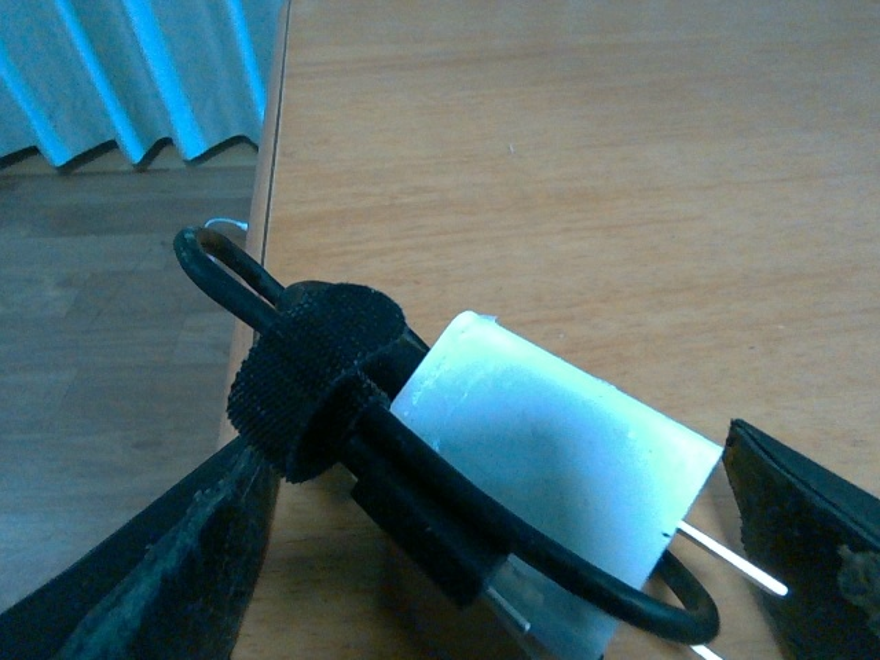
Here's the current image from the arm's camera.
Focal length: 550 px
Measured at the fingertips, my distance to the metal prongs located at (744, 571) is 4.5 centimeters.
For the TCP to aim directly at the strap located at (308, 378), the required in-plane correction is 2.5 centimeters left and 3.1 centimeters up.
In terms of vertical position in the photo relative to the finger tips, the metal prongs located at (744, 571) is further down.
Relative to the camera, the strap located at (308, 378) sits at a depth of 6.8 centimeters.
